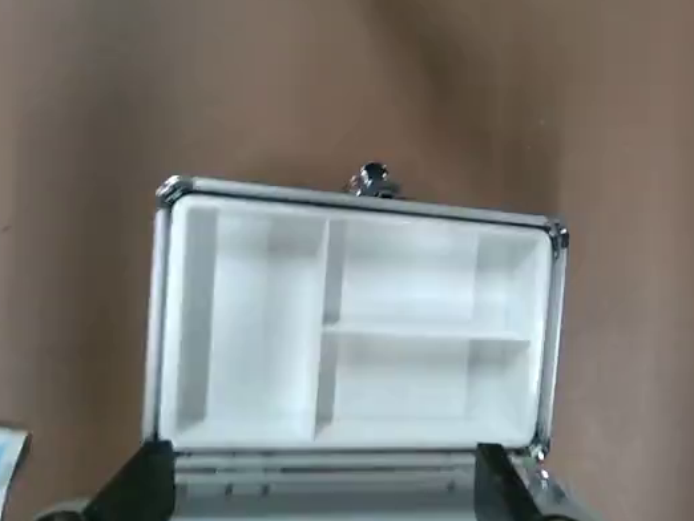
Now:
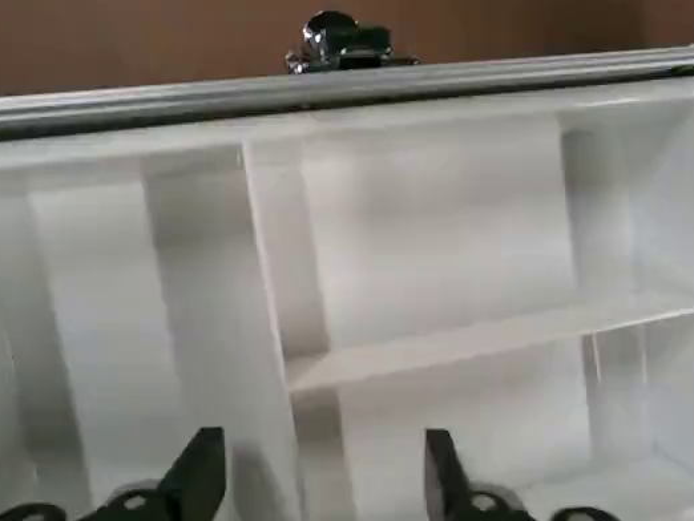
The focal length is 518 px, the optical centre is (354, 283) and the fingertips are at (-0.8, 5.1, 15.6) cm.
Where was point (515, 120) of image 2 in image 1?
[457, 232]
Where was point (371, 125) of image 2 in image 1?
[387, 221]
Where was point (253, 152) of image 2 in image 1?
[329, 224]
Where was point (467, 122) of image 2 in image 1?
[434, 228]
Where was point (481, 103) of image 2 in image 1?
[442, 222]
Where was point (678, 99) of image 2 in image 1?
[532, 238]
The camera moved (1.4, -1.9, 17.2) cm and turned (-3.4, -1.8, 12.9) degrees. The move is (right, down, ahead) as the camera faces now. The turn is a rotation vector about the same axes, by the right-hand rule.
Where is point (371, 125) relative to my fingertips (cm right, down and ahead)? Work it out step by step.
Match in image 1: (387, 221)
Lens distortion: small
With the camera's turn undone = (387, 221) rotated by (3.4, 1.8, -12.9) degrees = (385, 182)
Disparity in y = 182 − 125 = 57 px
Pixels from centre = 182 − 283 = -101 px
Depth = (focal length × move down − pixels from centre × move ahead) ÷ disparity = (518 × (-1.9) − (-101) × 17.2) ÷ 57 = (-984.2 − (-1737.2)) ÷ 57 = 753 ÷ 57 = 13.2 cm
Right of the camera = (x − centre x) × depth ÷ focal length = (371 − 354) × 13.2 ÷ 518 = 0.4 cm
Down from the camera = (y − centre y) × depth ÷ focal length = (125 − 283) × 13.2 ÷ 518 = -4.0 cm
From the fingertips = (right, down, depth) − fingertips = (0.4, -4.0, 13.2) − (-0.8, 5.1, 15.6) = (1.2, -9.1, -2.4) cm
Is that point where the fingertips would close? no
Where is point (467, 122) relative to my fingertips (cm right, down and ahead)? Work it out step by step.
Match in image 1: (434, 228)
Lens distortion: small
With the camera's turn undone = (434, 228) rotated by (3.4, 1.8, -12.9) degrees = (433, 178)
Disparity in y = 178 − 122 = 56 px
Pixels from centre = 178 − 283 = -105 px
Depth = (focal length × move down − pixels from centre × move ahead) ÷ disparity = (518 × (-1.9) − (-105) × 17.2) ÷ 56 = (-984.2 − (-1806)) ÷ 56 = 821.8 ÷ 56 = 14.7 cm
Right of the camera = (x − centre x) × depth ÷ focal length = (467 − 354) × 14.7 ÷ 518 = 3.2 cm
Down from the camera = (y − centre y) × depth ÷ focal length = (122 − 283) × 14.7 ÷ 518 = -4.6 cm
From the fingertips = (right, down, depth) − fingertips = (3.2, -4.6, 14.7) − (-0.8, 5.1, 15.6) = (4.0, -9.7, -0.9) cm
Is that point where the fingertips would close? no
